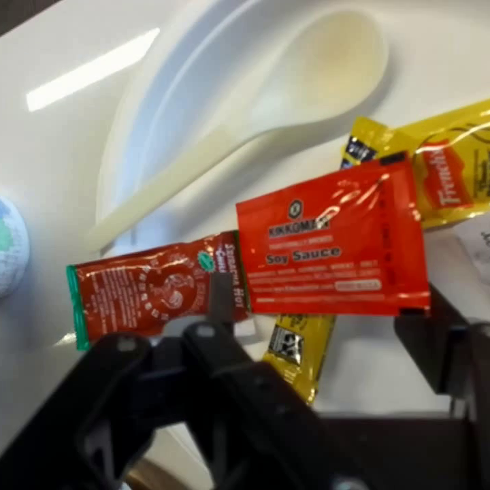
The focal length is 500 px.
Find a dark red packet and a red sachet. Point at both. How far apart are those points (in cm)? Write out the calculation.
Dark red packet: pixel (145, 288), depth ≈ 20.9 cm
Red sachet: pixel (332, 237), depth ≈ 16.8 cm
Gap in the image plane ≈ 7.2 cm
Depth gap = 20.9 - 16.8 = 4.1 cm
Distance = sqrt(gap in the image plane^2 + depth gap^2) = sqrt(7.2^2 + 4.1^2) = 8.3 cm
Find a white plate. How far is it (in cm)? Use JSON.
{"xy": [471, 47], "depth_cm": 16.7}
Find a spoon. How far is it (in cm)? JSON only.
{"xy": [315, 74], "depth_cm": 18.7}
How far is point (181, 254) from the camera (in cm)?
20.7
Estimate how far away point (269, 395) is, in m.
0.092
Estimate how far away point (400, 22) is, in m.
0.176
